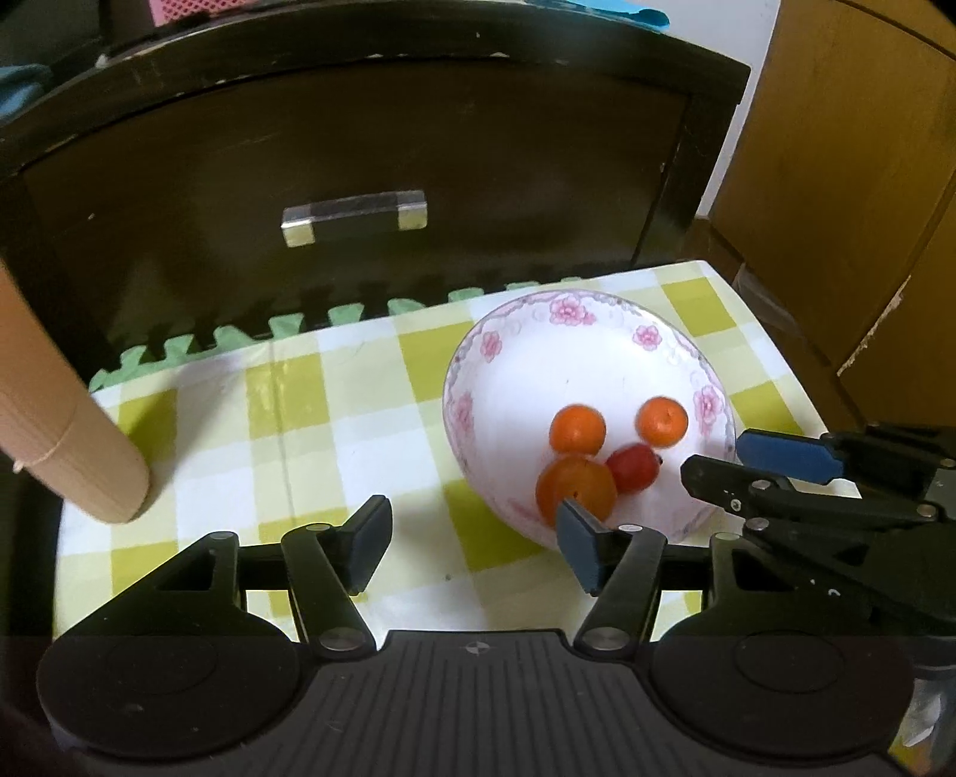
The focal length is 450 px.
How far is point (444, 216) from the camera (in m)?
0.281
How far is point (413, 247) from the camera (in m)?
0.295
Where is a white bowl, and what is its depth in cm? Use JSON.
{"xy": [545, 352], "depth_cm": 29.7}
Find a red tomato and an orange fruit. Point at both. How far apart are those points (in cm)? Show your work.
Red tomato: at (635, 465), depth ≈ 23.3 cm
Orange fruit: at (579, 479), depth ≈ 21.2 cm
Gap across the image ≈ 3.7 cm
Depth gap = 23.3 - 21.2 = 2.1 cm
Straight-line distance = √(gap across the image² + depth gap²) = √(3.7² + 2.1²) = 4.3 cm
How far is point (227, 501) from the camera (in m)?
0.233
